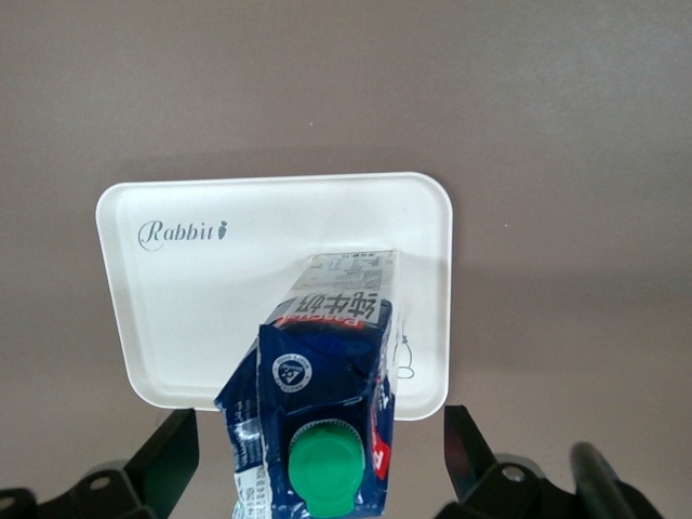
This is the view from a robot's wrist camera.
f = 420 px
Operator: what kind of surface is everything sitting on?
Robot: plain grey-brown flat surface
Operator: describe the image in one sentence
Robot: A wrist-camera view of a blue and white drink carton with a green cap between black gripper fingers, in front of a white tray with Rabbit printed on it.
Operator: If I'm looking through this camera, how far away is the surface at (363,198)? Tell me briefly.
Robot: The camera is separated from the surface at (363,198) by 33.7 cm.
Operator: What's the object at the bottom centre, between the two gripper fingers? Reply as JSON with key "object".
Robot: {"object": "drink carton"}
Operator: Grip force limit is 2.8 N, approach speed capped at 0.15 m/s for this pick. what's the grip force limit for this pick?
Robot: 2.8 N
